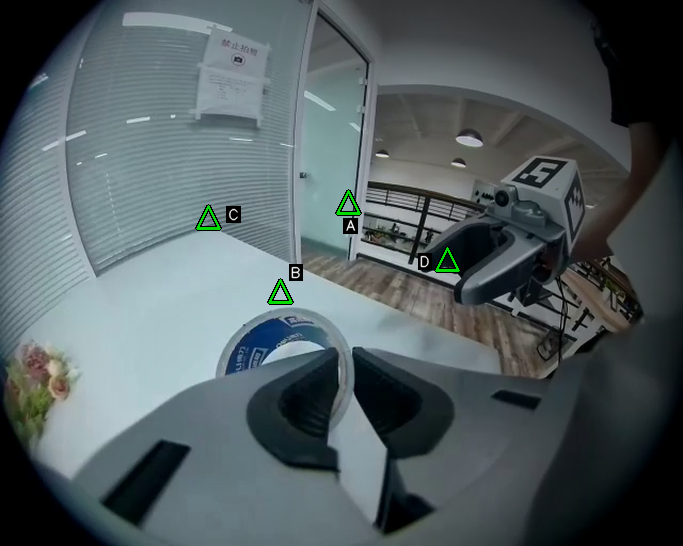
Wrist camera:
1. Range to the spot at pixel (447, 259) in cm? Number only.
17.7
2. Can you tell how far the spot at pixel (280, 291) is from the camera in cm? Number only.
28.3
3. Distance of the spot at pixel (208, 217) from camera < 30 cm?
No.
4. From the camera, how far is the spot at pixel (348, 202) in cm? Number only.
177.9
